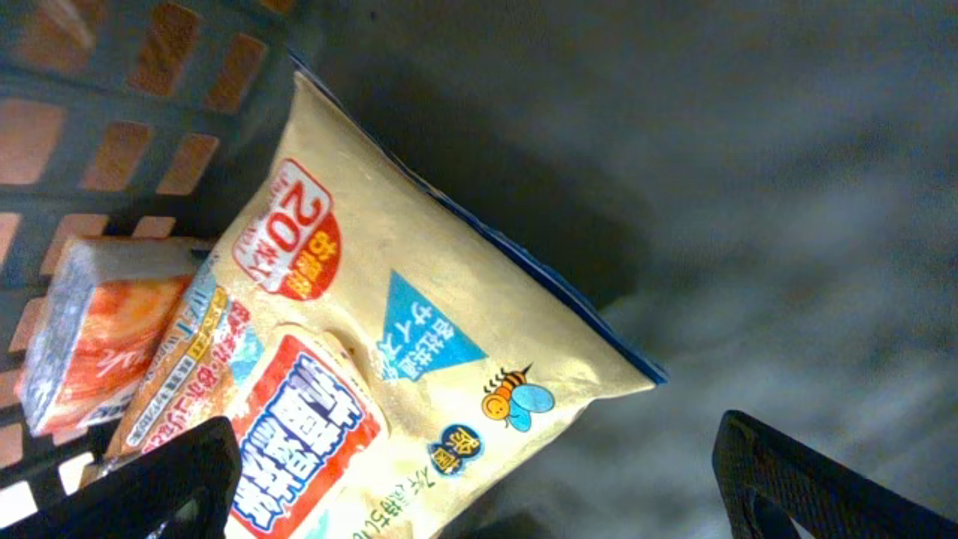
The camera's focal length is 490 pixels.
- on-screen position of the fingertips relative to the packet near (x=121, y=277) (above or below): below
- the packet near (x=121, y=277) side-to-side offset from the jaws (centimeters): left 10.9
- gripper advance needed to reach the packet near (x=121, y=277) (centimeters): 6.0
